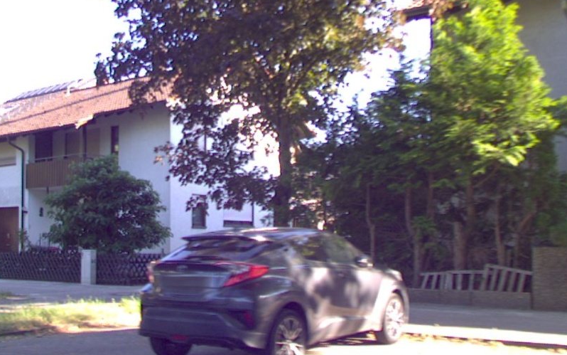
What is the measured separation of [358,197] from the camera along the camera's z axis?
50.8 feet

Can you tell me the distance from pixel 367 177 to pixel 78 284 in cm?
981

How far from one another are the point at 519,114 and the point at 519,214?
10.5 feet

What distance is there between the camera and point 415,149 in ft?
45.9

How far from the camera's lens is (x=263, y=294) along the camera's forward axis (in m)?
7.11

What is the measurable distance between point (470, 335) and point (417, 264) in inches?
205

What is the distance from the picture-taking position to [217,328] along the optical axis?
6.96m

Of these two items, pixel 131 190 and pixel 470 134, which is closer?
pixel 470 134

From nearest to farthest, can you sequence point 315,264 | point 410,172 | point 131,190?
point 315,264, point 410,172, point 131,190

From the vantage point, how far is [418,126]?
1392cm

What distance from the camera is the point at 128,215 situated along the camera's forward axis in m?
22.9

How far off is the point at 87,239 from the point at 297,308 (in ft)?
48.8

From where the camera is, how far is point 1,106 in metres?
40.0

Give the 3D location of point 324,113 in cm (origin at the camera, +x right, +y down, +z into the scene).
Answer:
(92, -147, 1736)

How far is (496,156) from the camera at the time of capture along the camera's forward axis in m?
13.4

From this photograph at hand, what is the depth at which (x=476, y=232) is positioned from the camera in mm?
14836

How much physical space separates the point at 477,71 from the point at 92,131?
18.1 metres

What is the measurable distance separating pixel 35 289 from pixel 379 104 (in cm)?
1033

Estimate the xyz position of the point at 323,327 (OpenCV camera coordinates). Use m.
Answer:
(0.43, 1.61, 7.87)

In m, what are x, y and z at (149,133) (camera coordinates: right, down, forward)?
(-5.01, -1.60, 26.15)

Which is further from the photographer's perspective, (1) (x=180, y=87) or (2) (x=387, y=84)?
(1) (x=180, y=87)

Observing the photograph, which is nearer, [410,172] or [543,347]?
[543,347]

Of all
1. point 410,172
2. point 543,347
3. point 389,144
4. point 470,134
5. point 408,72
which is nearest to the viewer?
point 543,347
